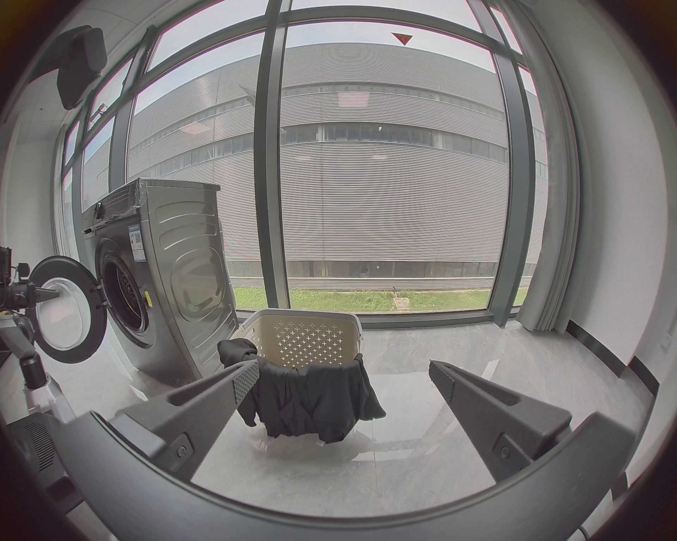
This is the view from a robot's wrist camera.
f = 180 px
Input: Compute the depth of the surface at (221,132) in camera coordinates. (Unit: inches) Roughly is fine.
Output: 32 in, roughly.
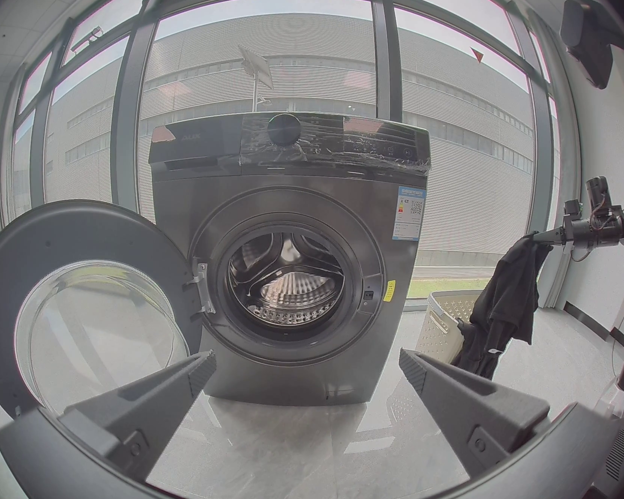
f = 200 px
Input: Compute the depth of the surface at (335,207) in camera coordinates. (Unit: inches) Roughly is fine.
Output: 15 in, roughly.
